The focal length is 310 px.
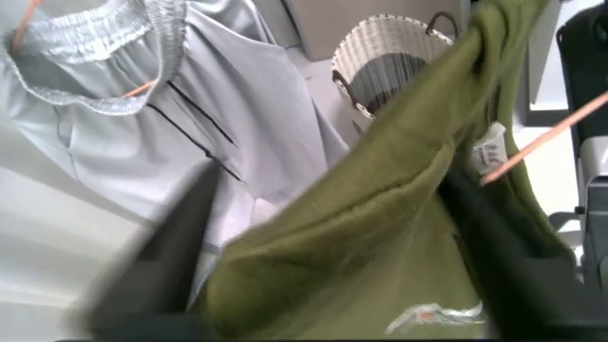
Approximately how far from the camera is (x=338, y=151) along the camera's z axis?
0.61 m

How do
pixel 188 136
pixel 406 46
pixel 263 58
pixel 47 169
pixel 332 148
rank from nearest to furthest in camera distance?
pixel 263 58
pixel 188 136
pixel 332 148
pixel 47 169
pixel 406 46

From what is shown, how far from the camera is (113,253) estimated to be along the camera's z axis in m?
1.03

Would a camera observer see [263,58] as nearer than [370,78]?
Yes

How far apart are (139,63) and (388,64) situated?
974 mm

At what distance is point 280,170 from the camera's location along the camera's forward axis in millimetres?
613

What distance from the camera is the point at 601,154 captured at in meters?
0.34

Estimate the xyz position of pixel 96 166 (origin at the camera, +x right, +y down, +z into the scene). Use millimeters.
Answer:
(-340, -13, 507)

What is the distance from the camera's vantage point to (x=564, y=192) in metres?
0.96

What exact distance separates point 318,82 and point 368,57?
599mm

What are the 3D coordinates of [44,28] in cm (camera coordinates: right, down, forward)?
(-30.7, -17.5, 36.4)

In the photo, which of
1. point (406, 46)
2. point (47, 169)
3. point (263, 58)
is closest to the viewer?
point (263, 58)

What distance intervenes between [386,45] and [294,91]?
2.628 feet

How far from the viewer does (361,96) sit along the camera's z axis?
1.19 metres

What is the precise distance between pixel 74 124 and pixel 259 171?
295mm

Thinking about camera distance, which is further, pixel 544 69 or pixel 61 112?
pixel 544 69

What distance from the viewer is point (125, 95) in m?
0.43

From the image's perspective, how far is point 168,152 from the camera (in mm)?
537

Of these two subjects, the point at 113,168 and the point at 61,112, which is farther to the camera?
the point at 113,168

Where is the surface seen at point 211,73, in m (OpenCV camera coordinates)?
(-0.121, -0.134, 0.411)

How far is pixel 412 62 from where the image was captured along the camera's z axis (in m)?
1.08

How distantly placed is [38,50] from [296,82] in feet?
1.06

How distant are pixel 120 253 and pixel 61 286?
0.569 ft
